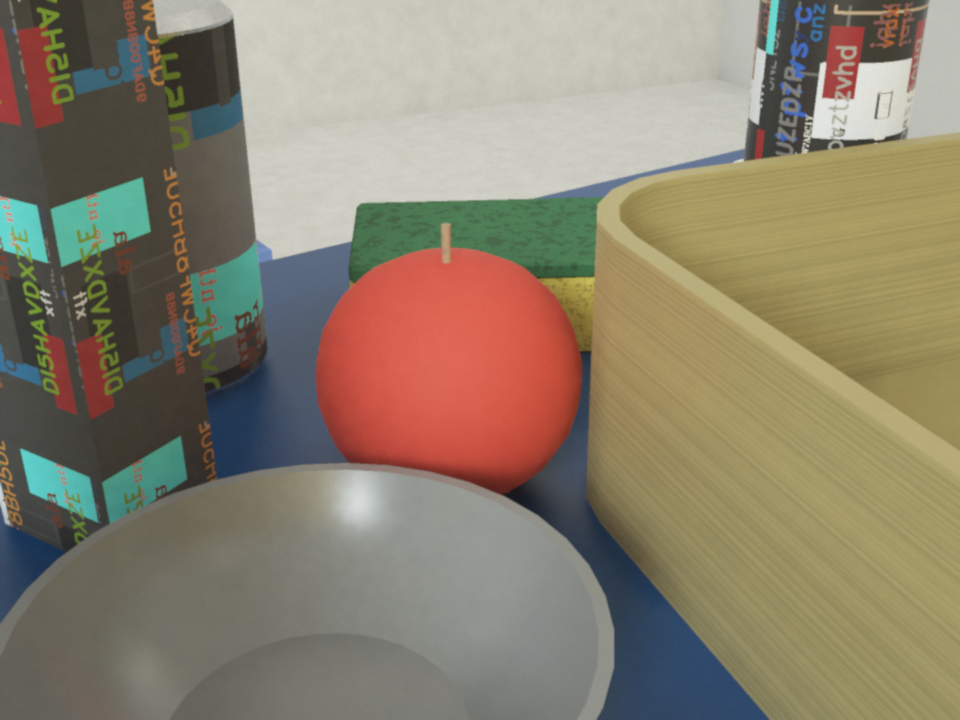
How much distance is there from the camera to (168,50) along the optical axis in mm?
316

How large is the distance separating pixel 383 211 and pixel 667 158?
3.122m

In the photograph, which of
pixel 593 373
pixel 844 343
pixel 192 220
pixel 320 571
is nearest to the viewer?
pixel 320 571

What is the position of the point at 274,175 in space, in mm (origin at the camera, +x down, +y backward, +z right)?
(-544, -3315, -606)

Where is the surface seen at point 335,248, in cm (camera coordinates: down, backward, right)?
(-4.9, -49.1, -6.3)

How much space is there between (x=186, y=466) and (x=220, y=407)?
0.230 feet

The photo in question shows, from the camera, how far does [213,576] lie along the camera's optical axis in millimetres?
260

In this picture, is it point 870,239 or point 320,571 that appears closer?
point 320,571

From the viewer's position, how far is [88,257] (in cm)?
25.2

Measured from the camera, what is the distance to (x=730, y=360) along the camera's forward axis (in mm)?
230

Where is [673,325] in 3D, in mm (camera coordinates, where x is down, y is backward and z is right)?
(-8, -249, 43)

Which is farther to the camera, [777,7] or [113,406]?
[777,7]

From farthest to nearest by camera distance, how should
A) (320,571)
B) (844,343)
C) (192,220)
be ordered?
1. (844,343)
2. (192,220)
3. (320,571)

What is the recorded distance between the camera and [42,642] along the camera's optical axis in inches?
8.86

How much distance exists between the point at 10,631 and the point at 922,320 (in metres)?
0.289

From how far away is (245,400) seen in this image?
369mm

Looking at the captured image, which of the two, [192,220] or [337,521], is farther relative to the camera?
[192,220]

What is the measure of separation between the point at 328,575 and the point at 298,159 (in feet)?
10.836

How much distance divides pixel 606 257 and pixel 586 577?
0.083 metres

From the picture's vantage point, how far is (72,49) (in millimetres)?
236

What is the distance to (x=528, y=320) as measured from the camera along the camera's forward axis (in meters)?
0.285

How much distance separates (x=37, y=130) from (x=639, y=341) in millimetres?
140

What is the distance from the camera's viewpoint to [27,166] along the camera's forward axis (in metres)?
0.239
